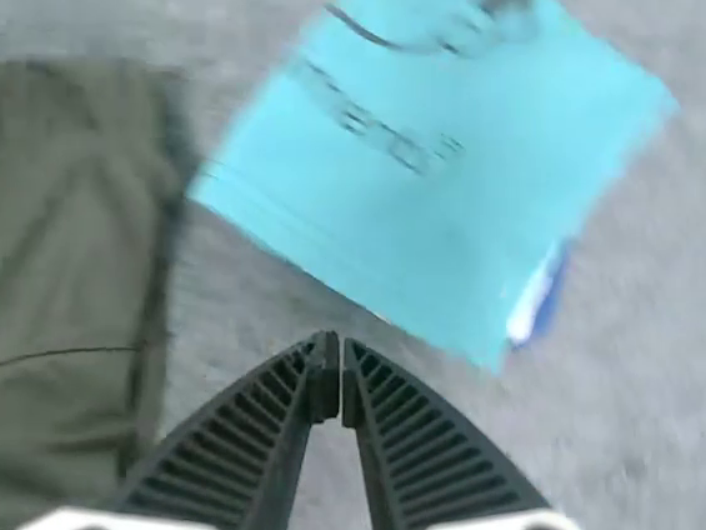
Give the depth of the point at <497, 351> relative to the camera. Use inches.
Approximately 8.8 in.
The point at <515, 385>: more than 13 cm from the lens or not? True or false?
true
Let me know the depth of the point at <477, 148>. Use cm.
Depth: 24.1 cm.
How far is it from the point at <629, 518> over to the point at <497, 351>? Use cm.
Looks like 16.8 cm.
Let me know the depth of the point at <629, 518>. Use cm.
Approximately 31.1 cm.
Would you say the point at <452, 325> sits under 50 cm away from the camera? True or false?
true
